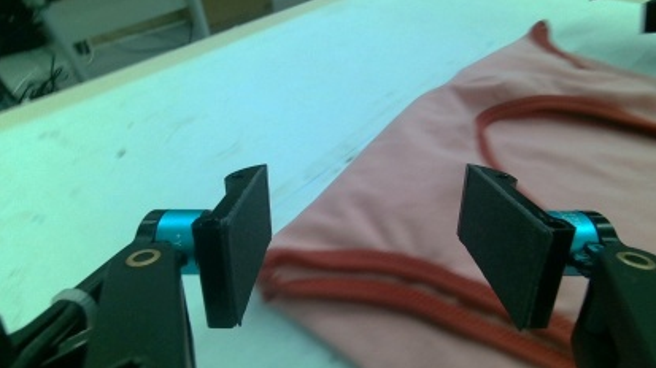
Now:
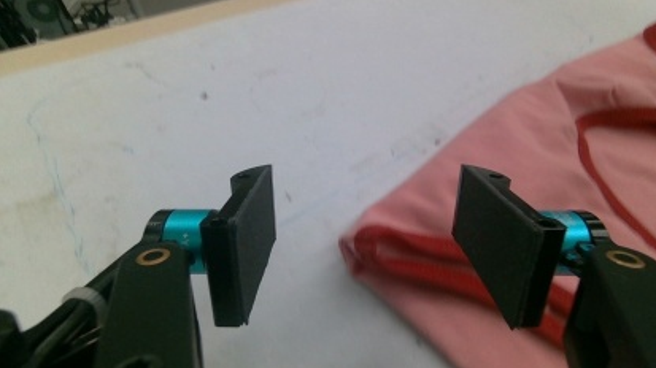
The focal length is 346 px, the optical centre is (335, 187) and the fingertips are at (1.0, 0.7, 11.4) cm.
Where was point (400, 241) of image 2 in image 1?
[301, 261]
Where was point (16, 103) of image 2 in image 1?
out of view
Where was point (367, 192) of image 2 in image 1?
[280, 219]
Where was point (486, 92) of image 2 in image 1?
[395, 106]
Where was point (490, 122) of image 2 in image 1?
[390, 133]
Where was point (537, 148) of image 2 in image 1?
[434, 149]
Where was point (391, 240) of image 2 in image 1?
[292, 261]
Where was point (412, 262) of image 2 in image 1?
[315, 279]
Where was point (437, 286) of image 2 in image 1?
[345, 298]
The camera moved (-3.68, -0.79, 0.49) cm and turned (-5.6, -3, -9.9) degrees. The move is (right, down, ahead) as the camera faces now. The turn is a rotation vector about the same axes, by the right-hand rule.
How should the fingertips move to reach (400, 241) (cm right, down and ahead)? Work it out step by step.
In image 1: (301, 261)
Lens distortion: small
Without the rotation = (301, 261) rotated by (5.6, 3, 9.9) degrees = (310, 221)
Disparity in x = 310 - 400 = -90 px
Pixels from centre = 310 - 335 = -25 px
Depth = (focal length * move right - pixels from centre * move ahead) / disparity = (346 * (-3.68) - (-25) * 0.49) / (-90) = (-1273.28 - (-12.25)) / (-90) = -1261.03 / (-90) = 14.0 cm
Right of the camera = (x - centre x) * depth / focal length = (400 - 335) * 14.0 / 346 = 2.6 cm
Down from the camera = (y - centre y) * depth / focal length = (241 - 187) * 14.0 / 346 = 2.2 cm
From the fingertips = (right, down, depth) - fingertips = (2.6, 2.2, 14.0) - (1.0, 0.7, 11.4) = (1.6, 1.5, 2.6) cm
Would the fingertips close on that exact spot? no
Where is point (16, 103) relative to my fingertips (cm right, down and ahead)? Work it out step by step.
In image 1: out of view, so can't triangulate
Depth ≈ 21.1 cm
Right of the camera = (x - centre x) * depth / focal length = (16 - 335) * 21.1 / 346 = -19.5 cm
Down from the camera = (y - centre y) * depth / focal length = (103 - 187) * 21.1 / 346 = -5.1 cm
From the fingertips = (right, down, depth) - fingertips = (-19.5, -5.1, 21.1) - (1.0, 0.7, 11.4) = (-20.5, -5.8, 9.7) cm
Would the fingertips close on that exact spot? no
